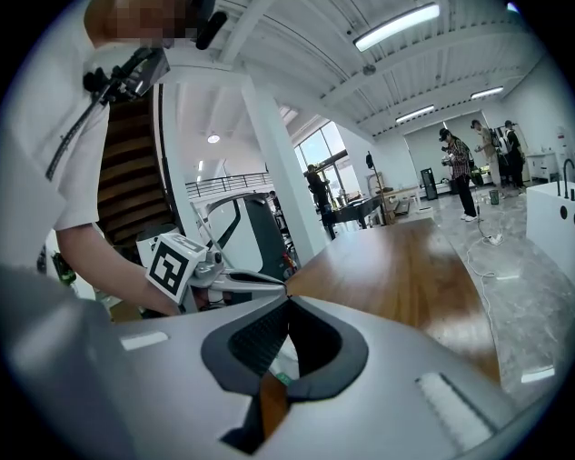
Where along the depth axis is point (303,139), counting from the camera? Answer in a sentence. It's roughly 635 cm from the lens.
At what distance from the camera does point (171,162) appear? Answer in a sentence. Its depth is about 76 cm.
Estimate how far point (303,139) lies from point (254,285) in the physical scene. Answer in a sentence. I'd say 786 cm.
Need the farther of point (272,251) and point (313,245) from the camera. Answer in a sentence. Point (272,251) sits farther back.
